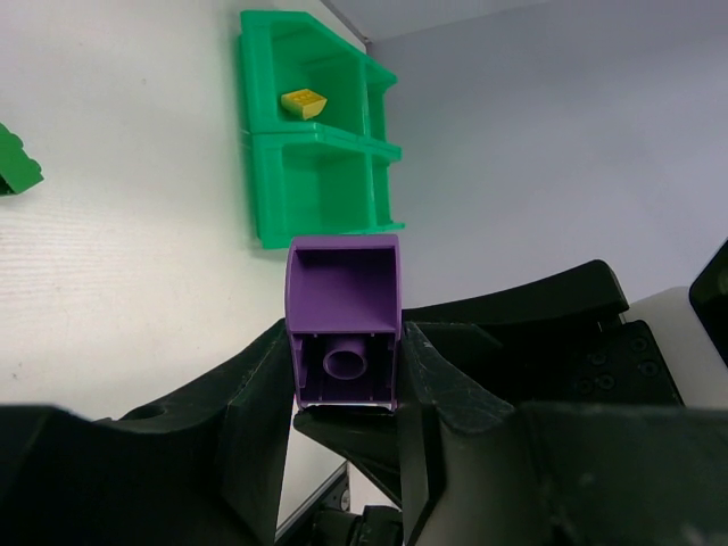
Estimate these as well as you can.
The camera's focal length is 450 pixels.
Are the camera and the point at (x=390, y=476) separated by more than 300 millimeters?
No.

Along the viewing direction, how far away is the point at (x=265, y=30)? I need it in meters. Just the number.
0.442

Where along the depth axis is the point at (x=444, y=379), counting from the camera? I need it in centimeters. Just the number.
9.4

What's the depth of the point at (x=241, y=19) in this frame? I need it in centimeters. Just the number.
43.6

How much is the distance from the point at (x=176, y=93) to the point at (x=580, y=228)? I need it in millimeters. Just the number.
616

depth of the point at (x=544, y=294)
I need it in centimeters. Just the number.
17.5

